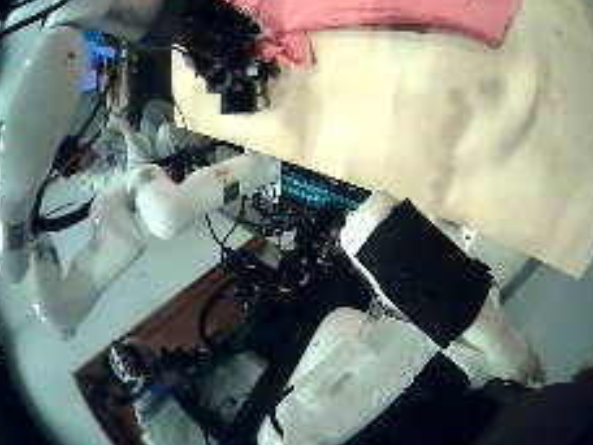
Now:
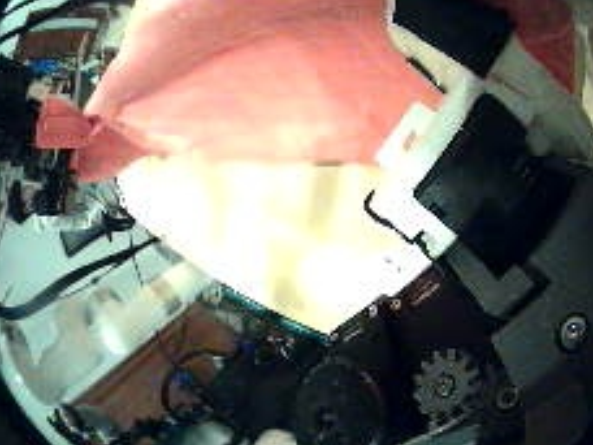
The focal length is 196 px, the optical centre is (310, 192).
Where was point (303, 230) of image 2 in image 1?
[383, 63]
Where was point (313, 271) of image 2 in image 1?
[394, 110]
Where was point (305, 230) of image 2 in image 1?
[386, 63]
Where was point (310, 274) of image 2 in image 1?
[391, 114]
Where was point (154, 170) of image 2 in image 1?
hidden
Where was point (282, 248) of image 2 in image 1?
[361, 90]
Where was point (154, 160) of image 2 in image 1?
hidden
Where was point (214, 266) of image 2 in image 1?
[281, 142]
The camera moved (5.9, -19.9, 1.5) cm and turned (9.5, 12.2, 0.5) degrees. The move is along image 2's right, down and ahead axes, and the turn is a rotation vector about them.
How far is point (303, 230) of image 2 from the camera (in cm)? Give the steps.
Match in image 1: (383, 63)
Lens distortion: too large to triangulate
Estimated depth ≈ 27.7 cm
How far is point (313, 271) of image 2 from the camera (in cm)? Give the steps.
Match in image 1: (394, 110)
Lens distortion: too large to triangulate
Estimated depth ≈ 29.1 cm
